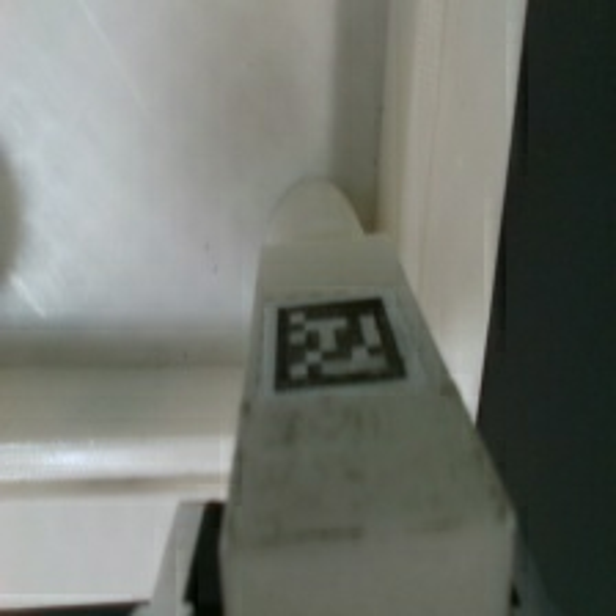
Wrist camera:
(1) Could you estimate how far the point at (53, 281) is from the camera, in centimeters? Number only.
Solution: 13.3
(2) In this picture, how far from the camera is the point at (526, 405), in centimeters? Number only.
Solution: 16.3
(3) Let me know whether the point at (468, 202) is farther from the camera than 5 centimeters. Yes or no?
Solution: Yes
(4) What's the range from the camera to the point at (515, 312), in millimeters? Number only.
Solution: 154
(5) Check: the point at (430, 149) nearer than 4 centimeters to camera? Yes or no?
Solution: No
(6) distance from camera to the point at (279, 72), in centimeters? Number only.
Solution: 12.8
